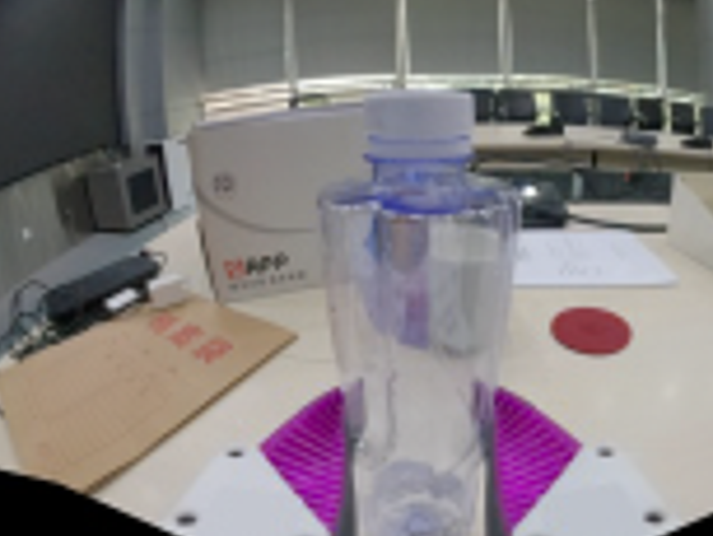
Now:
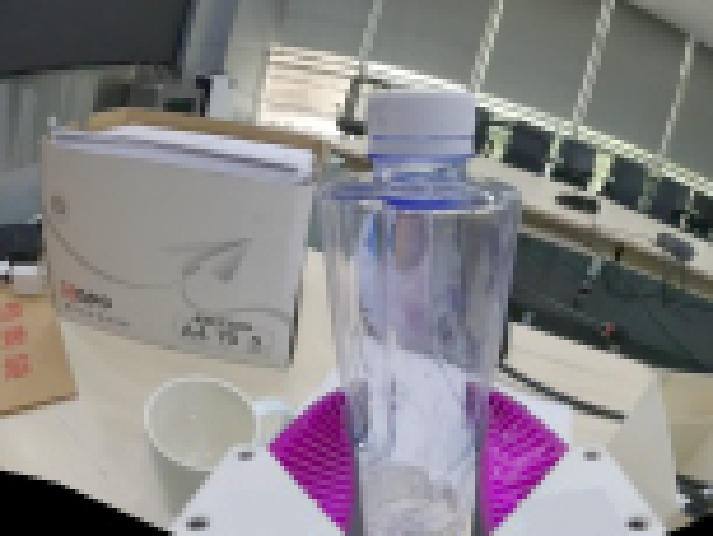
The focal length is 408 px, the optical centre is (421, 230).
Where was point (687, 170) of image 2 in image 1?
[621, 81]
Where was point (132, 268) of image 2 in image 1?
[310, 212]
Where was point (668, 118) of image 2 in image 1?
[589, 41]
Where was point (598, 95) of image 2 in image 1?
[518, 41]
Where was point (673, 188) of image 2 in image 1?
[614, 103]
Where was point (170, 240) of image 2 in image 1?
[344, 174]
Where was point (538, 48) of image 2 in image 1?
[449, 18]
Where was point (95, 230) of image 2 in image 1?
[270, 192]
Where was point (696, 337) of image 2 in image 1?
hidden
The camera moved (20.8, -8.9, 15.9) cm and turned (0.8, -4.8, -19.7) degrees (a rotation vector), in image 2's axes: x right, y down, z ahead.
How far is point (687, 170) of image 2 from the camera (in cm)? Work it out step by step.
Same point in image 1: (621, 81)
Lens distortion: too large to triangulate
Estimated depth ≈ 485.0 cm
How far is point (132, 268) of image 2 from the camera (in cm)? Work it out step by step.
Same point in image 1: (310, 212)
Lens distortion: too large to triangulate
Estimated depth ≈ 32.9 cm
